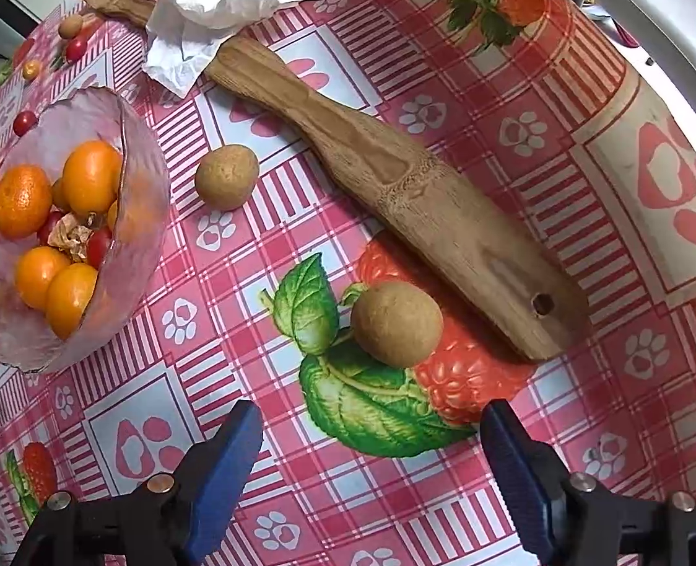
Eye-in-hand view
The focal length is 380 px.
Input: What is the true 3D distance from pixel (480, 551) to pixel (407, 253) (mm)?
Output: 116mm
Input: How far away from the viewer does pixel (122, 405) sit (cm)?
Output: 15.1cm
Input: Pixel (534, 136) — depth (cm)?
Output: 12.4cm
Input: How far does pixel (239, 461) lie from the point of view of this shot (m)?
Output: 0.095m
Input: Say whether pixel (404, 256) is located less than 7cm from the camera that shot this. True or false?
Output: false
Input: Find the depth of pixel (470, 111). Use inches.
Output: 5.3in
